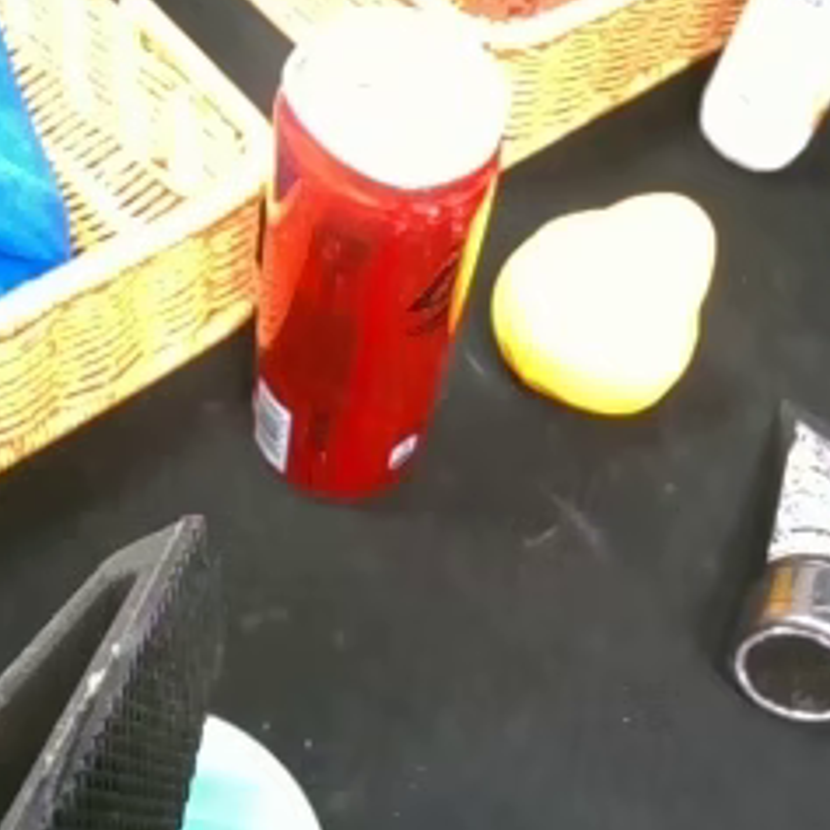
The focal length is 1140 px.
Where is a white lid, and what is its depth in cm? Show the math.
Pixel: (393, 85)
Edge pixels: (288, 98), (506, 98)
Size in pixels = 506 − 288 = 218 px
Physical size ≈ 5.2 cm
Distance = focal length × physical size ÷ size in pixels = 1140 × 5.2 ÷ 218 = 27.2 cm
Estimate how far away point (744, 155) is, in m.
0.499
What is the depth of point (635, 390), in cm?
40.0
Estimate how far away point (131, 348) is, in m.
0.352
